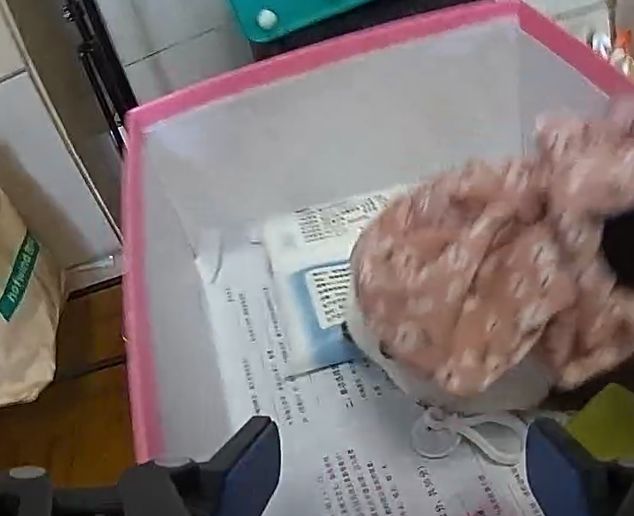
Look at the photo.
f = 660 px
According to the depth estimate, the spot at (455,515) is 238 millimeters from the camera.
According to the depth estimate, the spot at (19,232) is 1076 millimeters from the camera.
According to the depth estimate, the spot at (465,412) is 251 millimeters from the camera.
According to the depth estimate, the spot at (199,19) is 1018 millimeters from the camera.
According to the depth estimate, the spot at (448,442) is 259 millimeters from the camera.
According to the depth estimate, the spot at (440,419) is 262 millimeters from the camera.
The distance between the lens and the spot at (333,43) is 305 millimeters.
